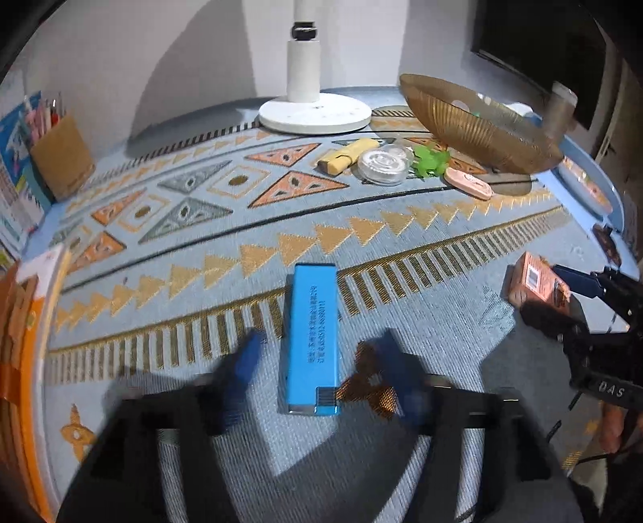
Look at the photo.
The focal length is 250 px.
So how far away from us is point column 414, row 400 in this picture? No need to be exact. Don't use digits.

seven centimetres

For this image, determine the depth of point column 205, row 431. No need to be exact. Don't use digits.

five centimetres

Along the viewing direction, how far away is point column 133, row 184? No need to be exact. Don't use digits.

twenty-two centimetres

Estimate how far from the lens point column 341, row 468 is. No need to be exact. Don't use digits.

nine centimetres

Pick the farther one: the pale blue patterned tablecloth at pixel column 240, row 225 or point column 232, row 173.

point column 232, row 173

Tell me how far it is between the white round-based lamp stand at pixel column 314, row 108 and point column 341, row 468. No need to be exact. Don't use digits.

thirty-seven centimetres

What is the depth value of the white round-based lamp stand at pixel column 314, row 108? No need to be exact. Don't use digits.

twenty-nine centimetres

